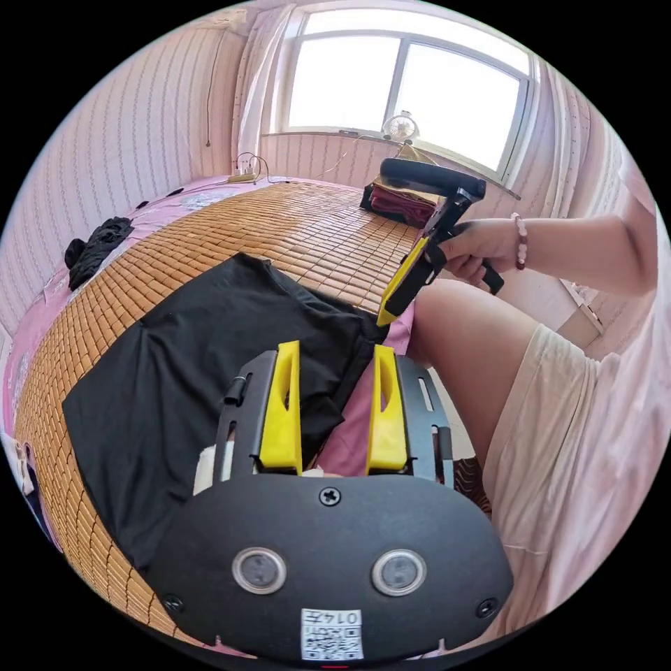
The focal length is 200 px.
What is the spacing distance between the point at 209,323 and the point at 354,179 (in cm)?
175.5

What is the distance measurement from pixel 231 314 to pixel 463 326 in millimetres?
355

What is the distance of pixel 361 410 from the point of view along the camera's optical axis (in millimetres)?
231

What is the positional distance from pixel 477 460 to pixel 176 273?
0.685 meters

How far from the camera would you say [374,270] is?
399 millimetres

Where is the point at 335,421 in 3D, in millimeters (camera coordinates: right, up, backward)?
(-2, -85, -202)

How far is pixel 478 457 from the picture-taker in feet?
0.695

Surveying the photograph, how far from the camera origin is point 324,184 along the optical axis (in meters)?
0.945

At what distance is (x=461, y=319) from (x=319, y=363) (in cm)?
23.0

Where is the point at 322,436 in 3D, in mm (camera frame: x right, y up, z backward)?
(-16, -98, -192)

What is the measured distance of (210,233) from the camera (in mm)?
452

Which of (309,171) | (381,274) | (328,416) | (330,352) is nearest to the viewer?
(328,416)

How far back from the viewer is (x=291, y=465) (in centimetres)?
5.9

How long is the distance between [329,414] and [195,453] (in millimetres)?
157

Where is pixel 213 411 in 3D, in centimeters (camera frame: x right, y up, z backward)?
(-14.1, -7.8, -18.8)

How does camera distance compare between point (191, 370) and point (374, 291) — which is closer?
point (191, 370)

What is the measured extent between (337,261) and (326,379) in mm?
282

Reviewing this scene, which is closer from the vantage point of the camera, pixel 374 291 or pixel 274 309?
pixel 274 309

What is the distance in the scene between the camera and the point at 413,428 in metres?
0.071

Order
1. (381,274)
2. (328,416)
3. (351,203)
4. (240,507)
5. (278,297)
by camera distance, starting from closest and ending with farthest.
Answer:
(240,507) → (328,416) → (278,297) → (381,274) → (351,203)

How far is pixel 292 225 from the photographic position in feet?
1.657

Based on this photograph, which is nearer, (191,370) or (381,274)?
(191,370)

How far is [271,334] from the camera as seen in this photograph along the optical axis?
0.258 meters
